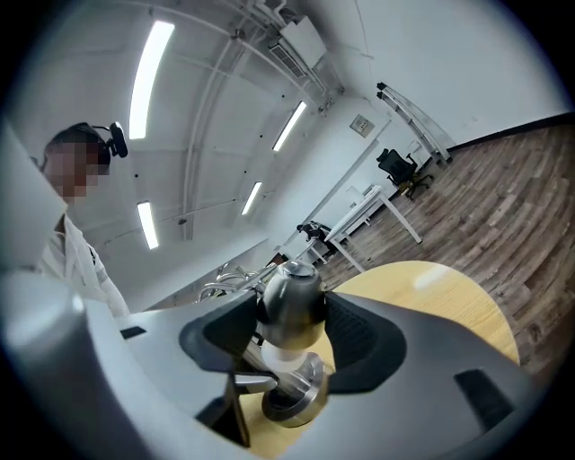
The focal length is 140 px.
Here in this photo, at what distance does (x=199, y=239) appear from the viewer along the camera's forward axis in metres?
4.229

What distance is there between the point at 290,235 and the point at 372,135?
4425mm

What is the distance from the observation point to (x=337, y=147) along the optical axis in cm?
353.1

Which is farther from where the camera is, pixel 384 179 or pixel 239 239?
pixel 239 239

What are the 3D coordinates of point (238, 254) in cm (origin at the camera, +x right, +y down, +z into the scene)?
(-182.2, 104.2, 475.8)

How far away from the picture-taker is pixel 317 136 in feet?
12.118

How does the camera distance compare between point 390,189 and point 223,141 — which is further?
point 390,189

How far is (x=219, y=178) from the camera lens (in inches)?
128.02

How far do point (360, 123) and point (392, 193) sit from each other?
2143mm

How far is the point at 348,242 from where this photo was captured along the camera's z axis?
150.57 inches

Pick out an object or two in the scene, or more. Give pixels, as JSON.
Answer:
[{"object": "white bulb", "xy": [281, 358]}]

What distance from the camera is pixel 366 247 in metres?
2.405

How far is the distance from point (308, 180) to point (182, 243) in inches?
184.15

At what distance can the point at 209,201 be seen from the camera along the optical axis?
141.12 inches

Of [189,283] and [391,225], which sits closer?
[391,225]

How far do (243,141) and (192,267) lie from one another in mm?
3874

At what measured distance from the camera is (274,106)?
2553 mm

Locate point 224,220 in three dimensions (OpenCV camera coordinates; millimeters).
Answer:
(-2374, -216, 4752)
